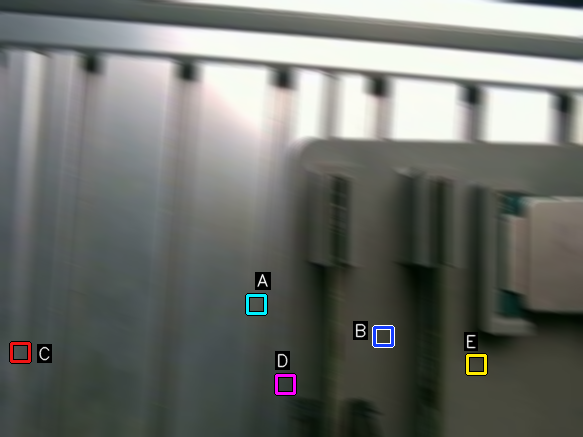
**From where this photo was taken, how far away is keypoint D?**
about 7.2 inches

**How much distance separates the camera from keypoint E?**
about 6.9 inches

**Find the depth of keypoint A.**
about 7.3 inches

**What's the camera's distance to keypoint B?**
about 6.9 inches

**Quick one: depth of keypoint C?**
about 7.3 inches

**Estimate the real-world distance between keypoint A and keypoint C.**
about 3.9 inches

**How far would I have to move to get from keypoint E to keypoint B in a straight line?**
about 1.5 inches

